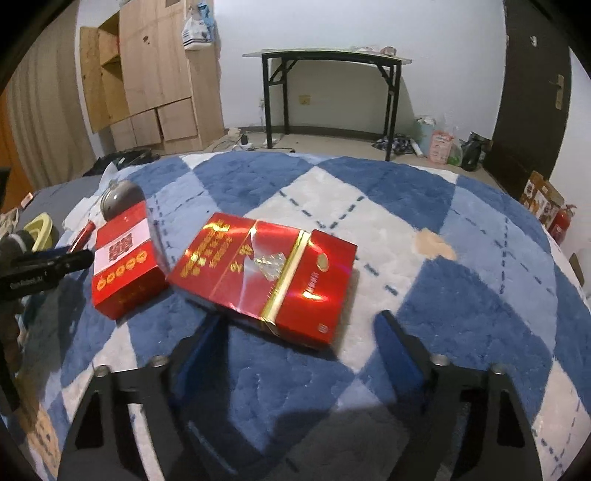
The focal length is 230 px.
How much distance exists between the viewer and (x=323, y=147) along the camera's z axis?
5.016 feet

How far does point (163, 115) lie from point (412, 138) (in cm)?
196.7

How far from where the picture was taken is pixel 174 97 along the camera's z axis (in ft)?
3.985

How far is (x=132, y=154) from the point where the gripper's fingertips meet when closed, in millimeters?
1930

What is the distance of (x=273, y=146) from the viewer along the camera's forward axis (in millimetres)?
1542

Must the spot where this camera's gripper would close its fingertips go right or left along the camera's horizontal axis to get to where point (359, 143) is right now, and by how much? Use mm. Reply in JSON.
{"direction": "right", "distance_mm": 463}

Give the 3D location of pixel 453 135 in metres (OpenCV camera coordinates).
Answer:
(1.264, -0.936, 1.393)

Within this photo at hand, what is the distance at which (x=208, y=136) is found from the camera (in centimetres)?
156.8

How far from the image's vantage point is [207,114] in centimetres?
146.5

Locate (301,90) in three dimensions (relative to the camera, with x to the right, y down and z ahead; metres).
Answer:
(0.013, -1.251, 1.496)

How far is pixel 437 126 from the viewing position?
1.443m

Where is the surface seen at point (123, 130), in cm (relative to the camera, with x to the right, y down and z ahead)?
(-154.5, -104.7, 136.5)

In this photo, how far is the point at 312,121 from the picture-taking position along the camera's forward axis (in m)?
1.681

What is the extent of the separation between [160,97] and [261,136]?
0.908 m

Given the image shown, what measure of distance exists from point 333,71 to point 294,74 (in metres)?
0.307

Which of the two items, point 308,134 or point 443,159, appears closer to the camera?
point 443,159

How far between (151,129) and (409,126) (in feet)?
6.859

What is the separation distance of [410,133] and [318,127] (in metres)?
0.776

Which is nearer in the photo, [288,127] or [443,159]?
[443,159]

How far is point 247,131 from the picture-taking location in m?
1.744

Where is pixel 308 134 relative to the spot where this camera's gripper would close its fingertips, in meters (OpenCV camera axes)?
(0.071, -0.979, 1.597)

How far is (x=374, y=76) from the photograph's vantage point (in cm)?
130.9

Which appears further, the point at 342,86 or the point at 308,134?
the point at 308,134

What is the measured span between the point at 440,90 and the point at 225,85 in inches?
68.71
